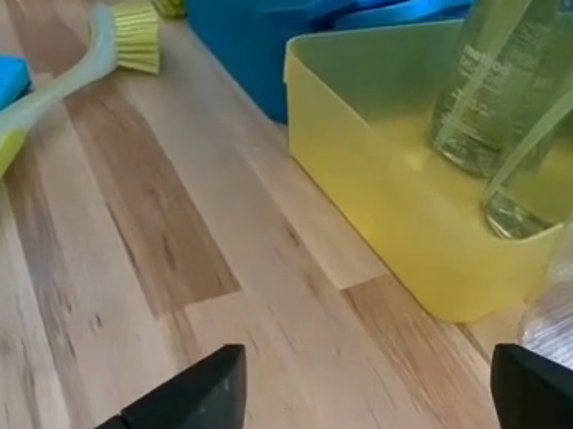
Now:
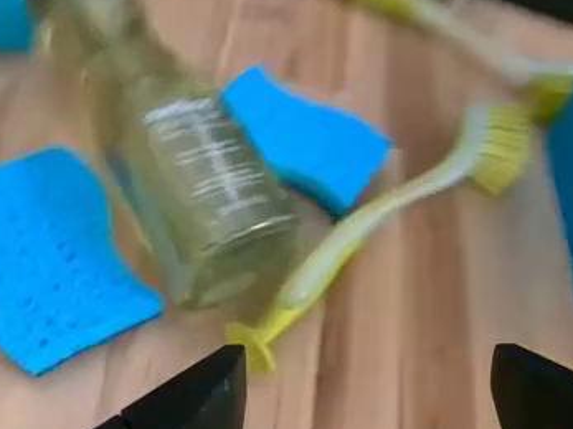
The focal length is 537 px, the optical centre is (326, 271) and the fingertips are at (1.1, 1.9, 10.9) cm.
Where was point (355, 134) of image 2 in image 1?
out of view
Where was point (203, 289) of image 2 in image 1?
out of view
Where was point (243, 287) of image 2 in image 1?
out of view
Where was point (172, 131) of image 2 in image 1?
out of view
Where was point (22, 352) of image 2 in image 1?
out of view
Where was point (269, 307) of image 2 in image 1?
out of view
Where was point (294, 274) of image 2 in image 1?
out of view
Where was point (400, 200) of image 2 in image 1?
[53, 92]
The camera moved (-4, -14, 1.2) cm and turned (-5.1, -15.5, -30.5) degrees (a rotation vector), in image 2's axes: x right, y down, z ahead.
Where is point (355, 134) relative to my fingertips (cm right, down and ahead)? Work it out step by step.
Match in image 1: out of view, so can't triangulate
Depth ≈ 33.6 cm
Right of the camera = (x - centre x) · depth / focal length = (355 - 326) · 33.6 / 537 = 1.8 cm
Down from the camera = (y - centre y) · depth / focal length = (134 - 271) · 33.6 / 537 = -8.6 cm
From the fingertips = (right, down, depth) - fingertips = (1.8, -8.6, 33.6) - (1.1, 1.9, 10.9) = (0.7, -10.5, 22.7) cm
Would closing now pinch that exact spot? no
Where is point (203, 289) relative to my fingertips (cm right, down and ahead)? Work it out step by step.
Match in image 1: out of view, so can't triangulate
Depth ≈ 24.5 cm
Right of the camera = (x - centre x) · depth / focal length = (203 - 326) · 24.5 / 537 = -5.6 cm
Down from the camera = (y - centre y) · depth / focal length = (289 - 271) · 24.5 / 537 = 0.8 cm
From the fingertips = (right, down, depth) - fingertips = (-5.6, 0.8, 24.5) - (1.1, 1.9, 10.9) = (-6.7, -1.1, 13.6) cm
Would closing now pinch that exact spot? no
